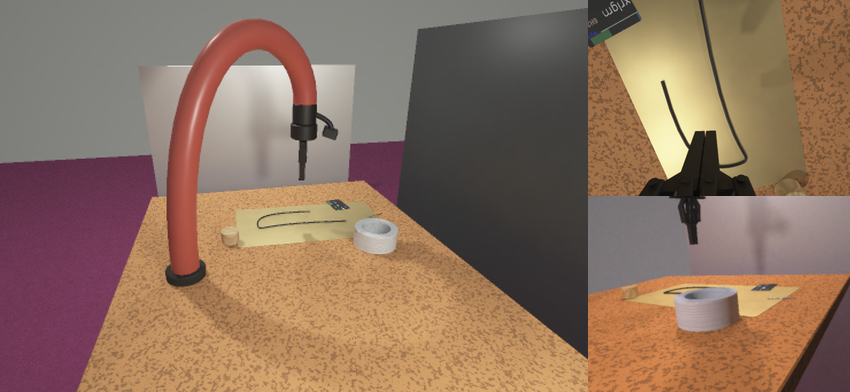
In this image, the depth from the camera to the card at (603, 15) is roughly 240mm.
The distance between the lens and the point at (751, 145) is 299mm.
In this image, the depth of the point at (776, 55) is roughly 258mm.
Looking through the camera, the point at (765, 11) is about 241mm away.
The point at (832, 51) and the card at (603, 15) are 324mm apart.
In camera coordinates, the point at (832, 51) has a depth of 258mm.
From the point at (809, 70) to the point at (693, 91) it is 179mm.
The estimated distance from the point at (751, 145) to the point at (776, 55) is 152mm.
